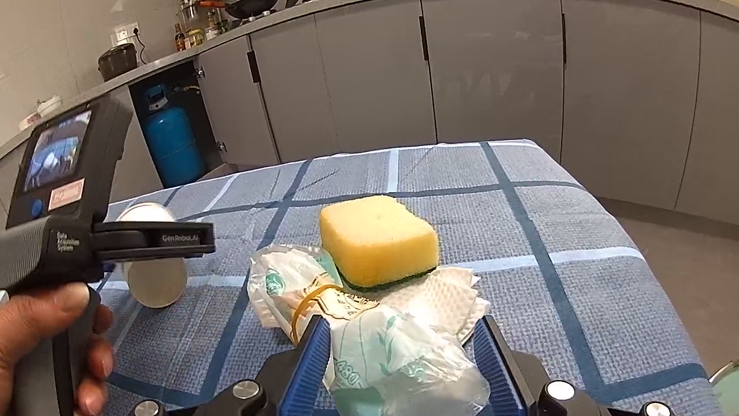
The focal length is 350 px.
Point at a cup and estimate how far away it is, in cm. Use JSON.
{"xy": [158, 283], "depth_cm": 21.7}
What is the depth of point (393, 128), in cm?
122.9
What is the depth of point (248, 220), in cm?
31.4
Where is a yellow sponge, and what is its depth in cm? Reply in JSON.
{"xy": [377, 244], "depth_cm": 17.8}
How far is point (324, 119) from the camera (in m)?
1.34
